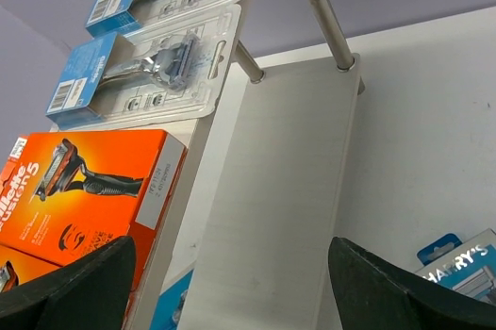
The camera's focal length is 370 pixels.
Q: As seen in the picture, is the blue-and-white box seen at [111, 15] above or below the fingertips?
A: above
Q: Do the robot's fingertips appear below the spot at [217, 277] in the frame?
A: no
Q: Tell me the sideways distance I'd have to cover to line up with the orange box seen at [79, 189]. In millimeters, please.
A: left: 105
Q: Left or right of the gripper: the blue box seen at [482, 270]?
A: right
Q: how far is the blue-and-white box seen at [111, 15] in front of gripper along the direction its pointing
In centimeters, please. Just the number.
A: 27.6
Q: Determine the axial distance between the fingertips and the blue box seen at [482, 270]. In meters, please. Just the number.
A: 0.112
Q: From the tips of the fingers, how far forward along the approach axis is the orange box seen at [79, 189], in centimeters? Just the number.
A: 8.8
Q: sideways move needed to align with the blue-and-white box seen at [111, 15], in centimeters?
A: left: 11.3
